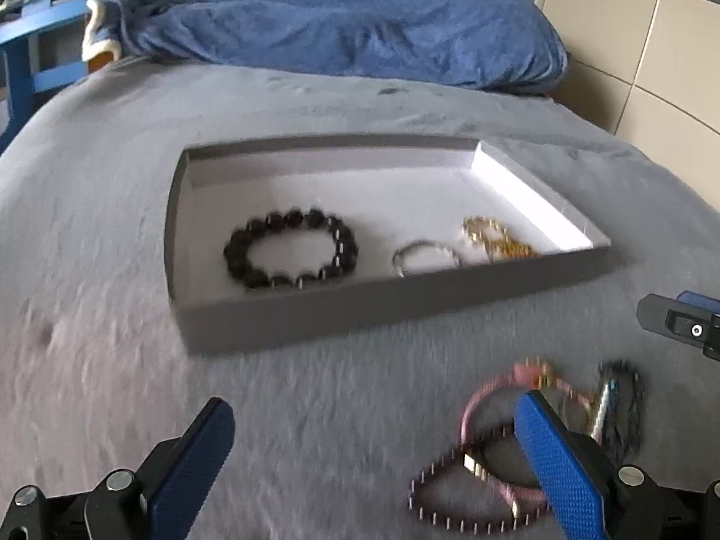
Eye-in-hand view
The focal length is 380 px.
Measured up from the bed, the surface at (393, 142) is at 0.03 metres.
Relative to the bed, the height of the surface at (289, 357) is 0.00 metres.
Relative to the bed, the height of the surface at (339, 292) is 0.03 metres.
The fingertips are 0.03 metres off the bed.
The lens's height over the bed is 0.14 metres.
